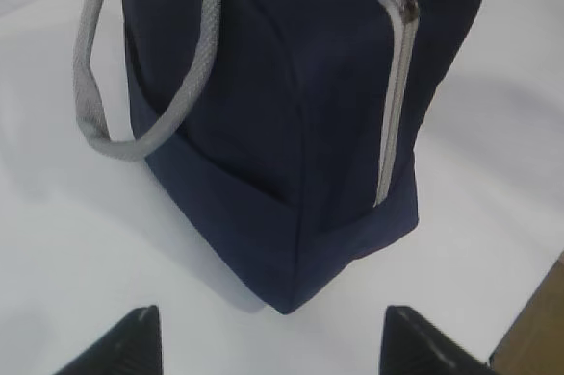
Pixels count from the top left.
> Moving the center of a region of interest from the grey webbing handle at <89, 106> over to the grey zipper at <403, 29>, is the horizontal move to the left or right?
right
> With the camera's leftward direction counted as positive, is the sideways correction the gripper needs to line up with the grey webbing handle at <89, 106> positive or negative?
positive
